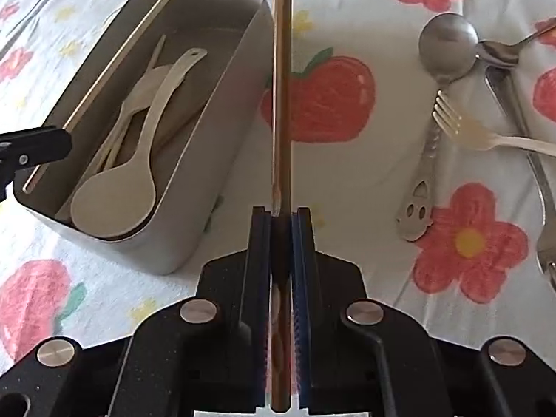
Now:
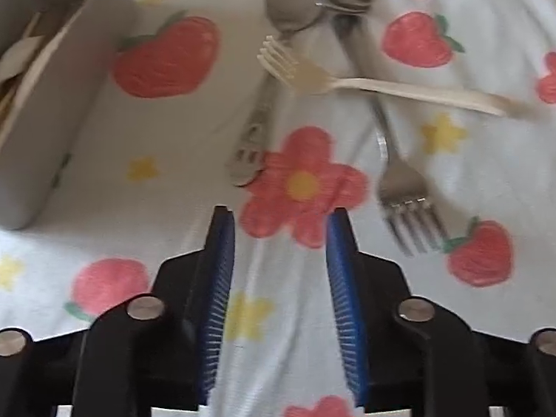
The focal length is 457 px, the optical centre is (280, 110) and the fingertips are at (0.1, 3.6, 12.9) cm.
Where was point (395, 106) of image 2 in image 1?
[550, 166]
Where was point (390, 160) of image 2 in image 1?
[547, 219]
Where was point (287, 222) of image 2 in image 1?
[457, 278]
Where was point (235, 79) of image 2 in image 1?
[394, 129]
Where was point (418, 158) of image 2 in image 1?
out of view
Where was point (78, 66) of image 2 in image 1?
[232, 104]
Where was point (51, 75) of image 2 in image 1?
[210, 115]
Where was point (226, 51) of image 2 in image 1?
[379, 96]
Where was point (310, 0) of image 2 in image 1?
[468, 51]
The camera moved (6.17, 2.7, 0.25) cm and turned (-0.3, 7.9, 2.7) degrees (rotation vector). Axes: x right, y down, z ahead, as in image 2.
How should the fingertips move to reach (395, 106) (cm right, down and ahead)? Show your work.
Same point in image 1: (550, 166)
Lens distortion: too large to triangulate
Depth by eye ≈ 25.4 cm
Right of the camera ≈ 6.6 cm
Down from the camera ≈ -0.2 cm
Offset = (right, down, depth) − fingertips = (6.6, -0.2, 25.4) − (0.1, 3.6, 12.9) = (6.5, -3.8, 12.5) cm
Is that point where the fingertips would close? no
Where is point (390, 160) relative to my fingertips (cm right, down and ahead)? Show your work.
Same point in image 1: (547, 219)
Lens distortion: too large to triangulate
Depth by eye ≈ 23.4 cm
Right of the camera ≈ 5.8 cm
Down from the camera ≈ 2.6 cm
Offset = (right, down, depth) − fingertips = (5.8, 2.6, 23.4) − (0.1, 3.6, 12.9) = (5.7, -1.0, 10.5) cm
Is that point where the fingertips would close? no
